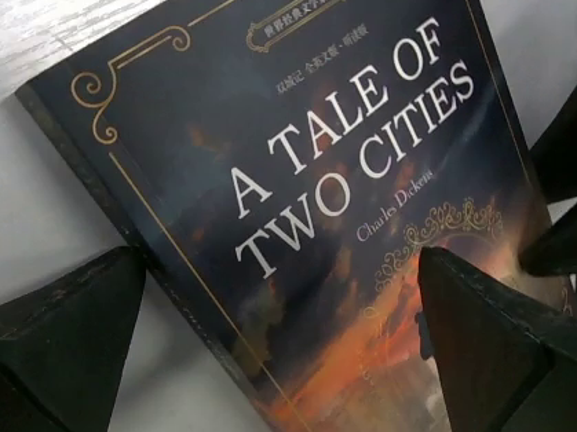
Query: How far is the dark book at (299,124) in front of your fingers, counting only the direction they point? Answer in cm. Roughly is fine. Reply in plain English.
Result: 3 cm.
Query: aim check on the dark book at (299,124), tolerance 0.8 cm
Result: No.
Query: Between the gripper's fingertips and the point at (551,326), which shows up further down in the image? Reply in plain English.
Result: In the image, the point at (551,326) appears further down.
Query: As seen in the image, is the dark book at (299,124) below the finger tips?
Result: No.
